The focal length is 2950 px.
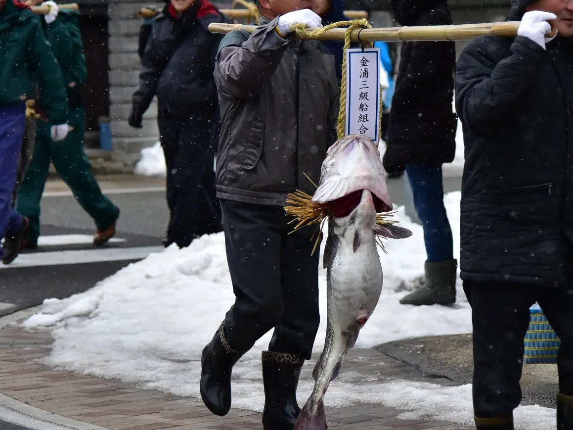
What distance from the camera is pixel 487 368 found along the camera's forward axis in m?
10.1

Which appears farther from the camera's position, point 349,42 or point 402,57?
point 402,57

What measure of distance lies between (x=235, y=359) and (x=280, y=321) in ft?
1.10

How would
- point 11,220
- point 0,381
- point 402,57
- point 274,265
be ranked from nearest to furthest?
point 274,265, point 0,381, point 402,57, point 11,220

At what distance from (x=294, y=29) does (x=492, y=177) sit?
1662 millimetres

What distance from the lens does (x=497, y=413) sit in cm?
998

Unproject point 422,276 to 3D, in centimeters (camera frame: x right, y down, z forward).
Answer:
(91, 41, 1962)

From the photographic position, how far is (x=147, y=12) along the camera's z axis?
86.9ft

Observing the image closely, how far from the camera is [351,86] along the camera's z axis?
1133 centimetres

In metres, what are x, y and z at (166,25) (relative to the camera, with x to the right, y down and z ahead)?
(-0.91, -1.44, 22.45)

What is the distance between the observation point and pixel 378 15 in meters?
58.0

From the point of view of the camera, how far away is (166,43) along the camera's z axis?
22.3 meters

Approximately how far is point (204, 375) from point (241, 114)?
1.22 meters

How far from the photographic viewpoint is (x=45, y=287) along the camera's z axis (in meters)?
21.5

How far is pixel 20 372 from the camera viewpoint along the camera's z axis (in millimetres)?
15528

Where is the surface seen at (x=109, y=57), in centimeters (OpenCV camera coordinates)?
(-325, -288, 5401)

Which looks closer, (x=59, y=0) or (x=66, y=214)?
(x=66, y=214)

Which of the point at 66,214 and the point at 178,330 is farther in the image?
the point at 66,214

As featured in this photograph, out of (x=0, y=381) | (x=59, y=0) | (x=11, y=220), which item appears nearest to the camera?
(x=0, y=381)

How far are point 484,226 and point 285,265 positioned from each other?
245cm

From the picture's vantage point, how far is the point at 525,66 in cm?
959

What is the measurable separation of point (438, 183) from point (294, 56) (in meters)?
6.37

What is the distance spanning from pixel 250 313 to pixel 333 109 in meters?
0.99
